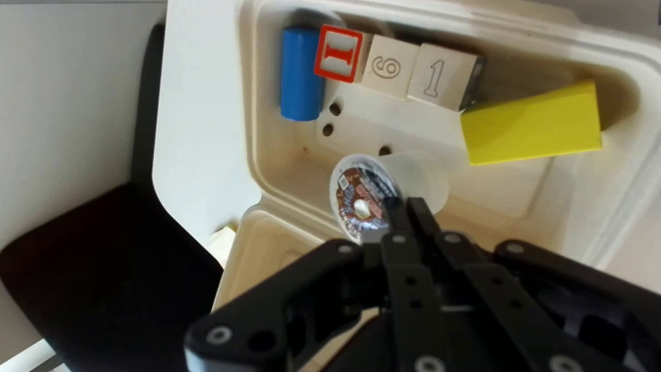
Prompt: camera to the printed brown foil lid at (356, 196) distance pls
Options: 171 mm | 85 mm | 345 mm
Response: 171 mm

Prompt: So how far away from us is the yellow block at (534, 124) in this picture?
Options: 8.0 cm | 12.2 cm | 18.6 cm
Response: 18.6 cm

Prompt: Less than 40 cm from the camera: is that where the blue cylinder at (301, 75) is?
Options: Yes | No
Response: Yes

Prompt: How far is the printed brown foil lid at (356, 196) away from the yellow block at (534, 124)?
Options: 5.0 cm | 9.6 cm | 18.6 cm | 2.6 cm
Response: 9.6 cm

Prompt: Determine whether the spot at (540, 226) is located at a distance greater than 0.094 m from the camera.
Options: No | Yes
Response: Yes

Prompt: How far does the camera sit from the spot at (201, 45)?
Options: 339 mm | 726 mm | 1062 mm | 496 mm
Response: 339 mm

